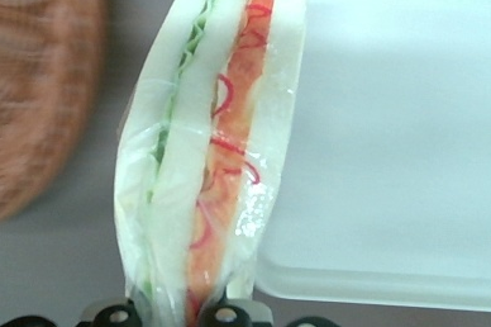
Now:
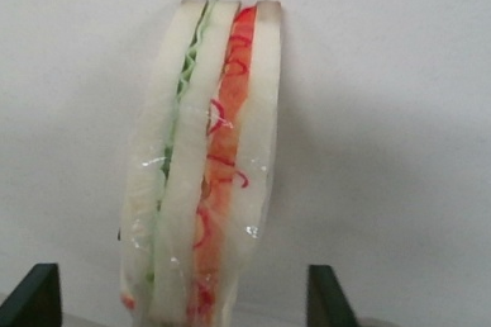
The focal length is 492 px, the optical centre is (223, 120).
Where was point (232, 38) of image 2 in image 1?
moved
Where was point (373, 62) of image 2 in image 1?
out of view
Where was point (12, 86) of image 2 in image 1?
[395, 111]
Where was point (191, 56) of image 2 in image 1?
moved
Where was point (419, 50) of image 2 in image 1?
out of view
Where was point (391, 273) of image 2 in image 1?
out of view
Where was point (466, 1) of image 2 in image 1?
out of view
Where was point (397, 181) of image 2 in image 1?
out of view
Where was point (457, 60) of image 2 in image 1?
out of view
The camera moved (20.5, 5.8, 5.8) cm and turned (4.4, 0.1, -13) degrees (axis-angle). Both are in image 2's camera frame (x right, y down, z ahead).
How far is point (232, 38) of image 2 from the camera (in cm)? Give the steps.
In image 1: it moved, so can't triangulate
Estimated depth ~ 19.5 cm
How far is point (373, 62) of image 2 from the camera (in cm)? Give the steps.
In image 1: out of view, so can't triangulate
Estimated depth ~ 22.2 cm
